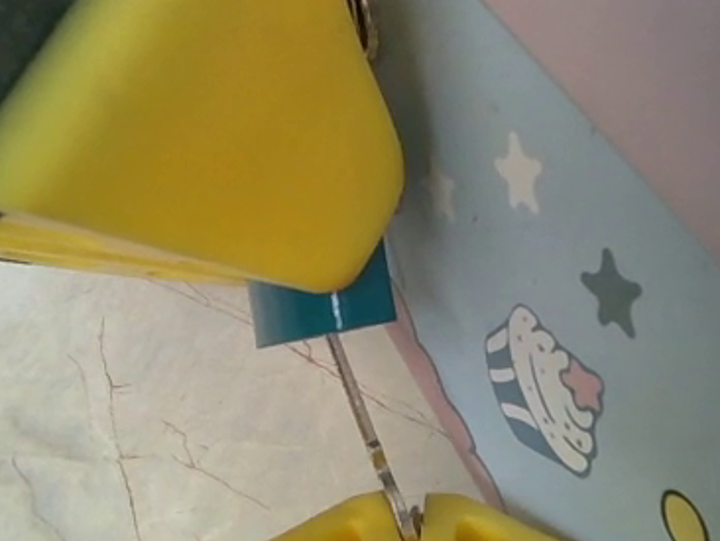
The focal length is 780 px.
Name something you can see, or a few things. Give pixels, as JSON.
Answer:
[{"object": "tin", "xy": [701, 307]}, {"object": "striped cupcake", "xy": [543, 390]}]

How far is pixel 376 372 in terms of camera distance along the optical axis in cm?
14.8

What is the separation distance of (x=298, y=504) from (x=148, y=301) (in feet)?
0.177

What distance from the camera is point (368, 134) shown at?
0.070 meters

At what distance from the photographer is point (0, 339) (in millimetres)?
165

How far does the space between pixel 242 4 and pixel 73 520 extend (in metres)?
0.120

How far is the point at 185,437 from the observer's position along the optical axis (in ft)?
0.485

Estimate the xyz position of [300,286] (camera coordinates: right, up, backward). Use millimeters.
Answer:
(-5, -1, -72)

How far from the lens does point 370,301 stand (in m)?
0.083

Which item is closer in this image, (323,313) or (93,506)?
(323,313)

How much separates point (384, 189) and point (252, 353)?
0.085m

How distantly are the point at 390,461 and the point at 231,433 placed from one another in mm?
31

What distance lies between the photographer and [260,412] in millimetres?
148

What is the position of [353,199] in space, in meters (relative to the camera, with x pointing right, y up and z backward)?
(-0.001, 0.007, -0.072)

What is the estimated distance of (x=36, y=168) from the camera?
4.4 cm

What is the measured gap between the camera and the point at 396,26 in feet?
0.247

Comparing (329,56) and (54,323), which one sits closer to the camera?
(329,56)

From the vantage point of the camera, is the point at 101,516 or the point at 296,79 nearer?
the point at 296,79
